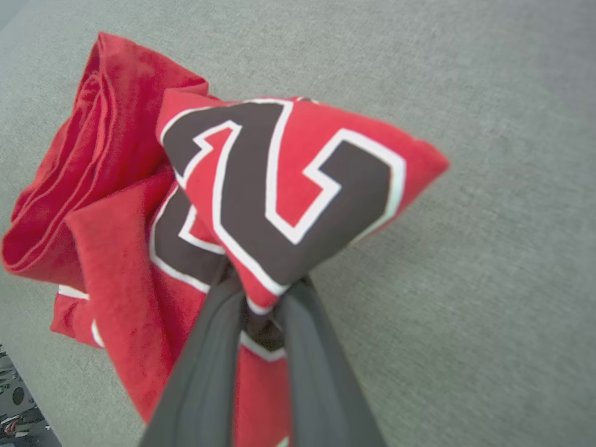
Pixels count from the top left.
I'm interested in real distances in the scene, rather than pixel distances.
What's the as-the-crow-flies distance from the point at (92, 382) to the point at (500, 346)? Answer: Straight-line distance, the point at (92, 382) to the point at (500, 346): 22.8 centimeters.
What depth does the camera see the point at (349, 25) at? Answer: The range from the camera to the point at (349, 25) is 22.5 centimeters.
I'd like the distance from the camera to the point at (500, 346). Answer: The point at (500, 346) appears at a camera distance of 14.1 centimeters.
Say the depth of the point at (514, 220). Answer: Relative to the camera, the point at (514, 220) sits at a depth of 15.7 centimeters.
